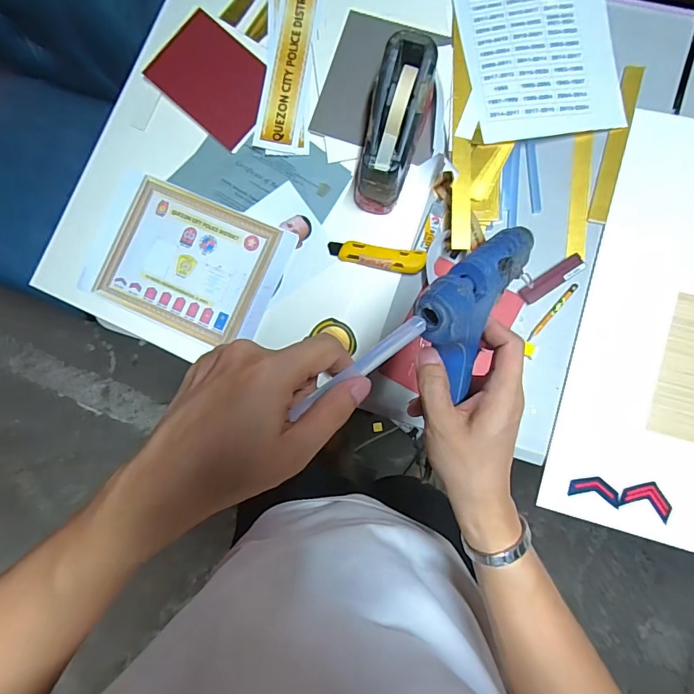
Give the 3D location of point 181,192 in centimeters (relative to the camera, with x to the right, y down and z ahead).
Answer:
(-26.3, -24.6, 69.8)

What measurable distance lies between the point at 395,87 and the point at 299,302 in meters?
0.314

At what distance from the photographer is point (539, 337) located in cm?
62.7

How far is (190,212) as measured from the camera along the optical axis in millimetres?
692

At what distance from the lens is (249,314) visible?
66.8 centimetres

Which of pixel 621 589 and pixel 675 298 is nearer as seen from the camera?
pixel 675 298

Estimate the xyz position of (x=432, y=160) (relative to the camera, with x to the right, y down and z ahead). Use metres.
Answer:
(0.126, -0.277, 0.653)

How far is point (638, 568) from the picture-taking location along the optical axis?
1230 mm

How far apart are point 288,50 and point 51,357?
4.257ft

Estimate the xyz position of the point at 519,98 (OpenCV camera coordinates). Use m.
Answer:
(0.250, -0.360, 0.635)

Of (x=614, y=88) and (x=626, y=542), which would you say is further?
(x=626, y=542)

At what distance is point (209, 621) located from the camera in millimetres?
309

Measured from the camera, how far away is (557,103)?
0.635 m

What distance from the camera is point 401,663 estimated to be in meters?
0.286

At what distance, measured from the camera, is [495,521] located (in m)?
0.305

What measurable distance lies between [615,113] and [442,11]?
0.301 meters

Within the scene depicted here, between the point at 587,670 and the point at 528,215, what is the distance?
0.546 metres

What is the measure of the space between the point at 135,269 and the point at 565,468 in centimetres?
70.2

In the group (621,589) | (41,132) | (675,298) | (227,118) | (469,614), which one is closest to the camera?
(469,614)

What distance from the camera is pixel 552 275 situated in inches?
24.71

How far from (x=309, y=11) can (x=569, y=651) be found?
871 millimetres

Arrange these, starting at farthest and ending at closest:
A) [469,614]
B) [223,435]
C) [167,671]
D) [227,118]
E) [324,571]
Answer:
[227,118], [469,614], [324,571], [167,671], [223,435]

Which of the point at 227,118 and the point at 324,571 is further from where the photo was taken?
the point at 227,118
